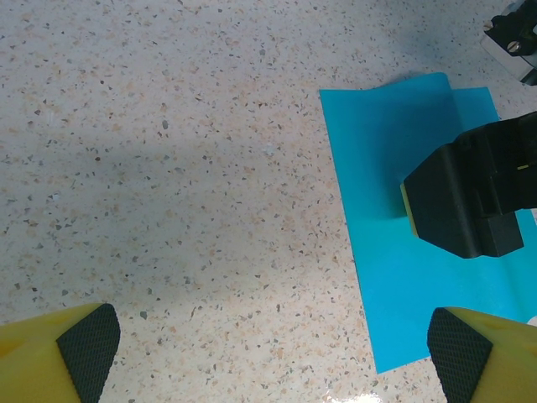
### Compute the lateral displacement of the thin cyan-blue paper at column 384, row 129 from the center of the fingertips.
8.1 cm to the right

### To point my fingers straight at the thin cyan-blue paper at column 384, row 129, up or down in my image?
Up

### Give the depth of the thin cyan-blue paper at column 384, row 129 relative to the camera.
Around 24.0 cm

